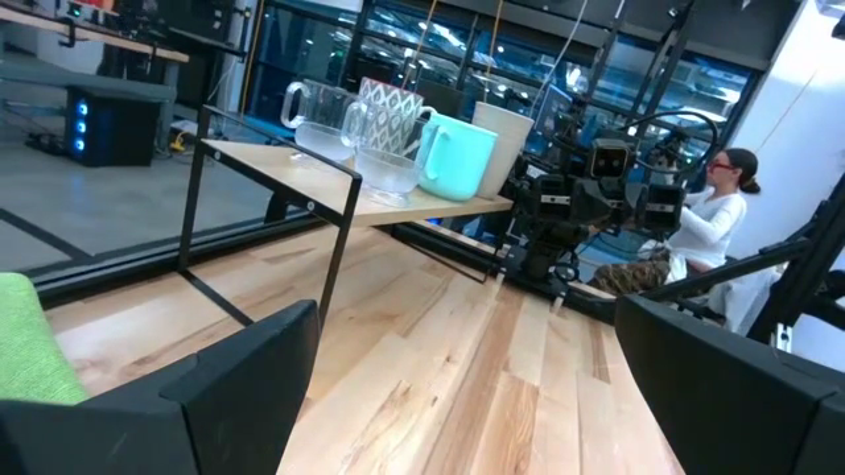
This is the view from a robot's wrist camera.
[INFO] forward gap from the jaw tips along the gripper's pointing direction to the cyan mug at <465, 143>: 40.5 cm
